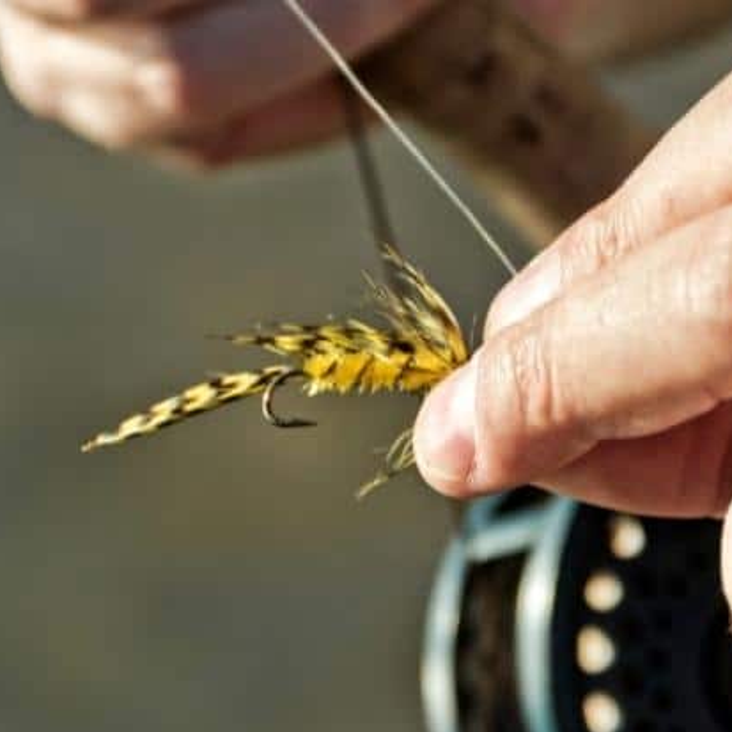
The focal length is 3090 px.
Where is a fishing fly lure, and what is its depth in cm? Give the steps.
Location: (334, 362)
Edge pixels: (82, 447), (458, 323)
Span in pixels = √((458 - 82)² + (447 - 323)²) = 396 px
Physical span ≈ 4.7 cm
Distance from the camera = focal length × physical span / span in pixels = 3090 × 4.7 / 396 = 36.7 cm
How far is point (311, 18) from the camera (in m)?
0.462
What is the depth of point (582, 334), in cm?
34.6
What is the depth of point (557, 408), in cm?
35.0
